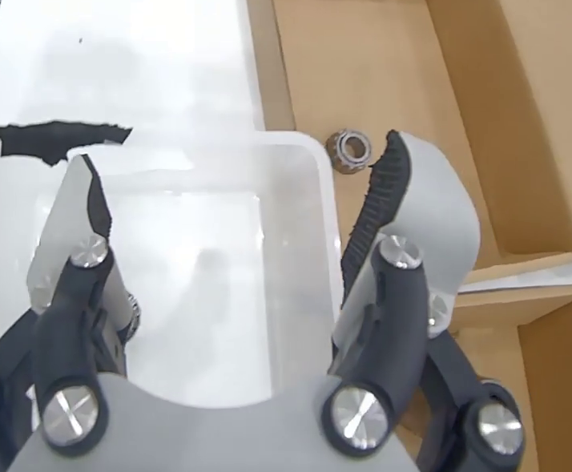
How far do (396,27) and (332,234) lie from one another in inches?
10.41

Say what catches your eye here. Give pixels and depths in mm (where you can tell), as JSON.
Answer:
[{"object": "clear plastic tray", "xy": [229, 259]}, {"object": "bearing", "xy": [348, 149], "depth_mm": 326}]

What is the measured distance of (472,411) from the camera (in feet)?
0.260

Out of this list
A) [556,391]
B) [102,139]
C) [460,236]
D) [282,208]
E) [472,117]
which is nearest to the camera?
[460,236]

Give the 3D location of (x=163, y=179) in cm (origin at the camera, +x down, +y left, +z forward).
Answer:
(-4.1, 9.3, 27.8)

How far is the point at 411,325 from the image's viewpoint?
8.0 centimetres

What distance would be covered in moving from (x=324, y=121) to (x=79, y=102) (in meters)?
0.204

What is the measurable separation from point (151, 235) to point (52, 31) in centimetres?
18.8

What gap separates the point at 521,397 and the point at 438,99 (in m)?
0.261

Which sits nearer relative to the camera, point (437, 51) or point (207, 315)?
point (207, 315)

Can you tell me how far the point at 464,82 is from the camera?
36.3 cm

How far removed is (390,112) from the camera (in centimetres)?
34.8

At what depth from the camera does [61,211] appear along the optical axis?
0.092 m

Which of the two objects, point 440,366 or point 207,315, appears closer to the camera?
point 440,366

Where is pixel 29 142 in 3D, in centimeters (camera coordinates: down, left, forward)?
(-4.6, 13.2, 17.6)

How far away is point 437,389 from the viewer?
3.48 inches

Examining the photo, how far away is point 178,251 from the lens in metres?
0.283

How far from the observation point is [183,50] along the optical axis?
11.74 inches
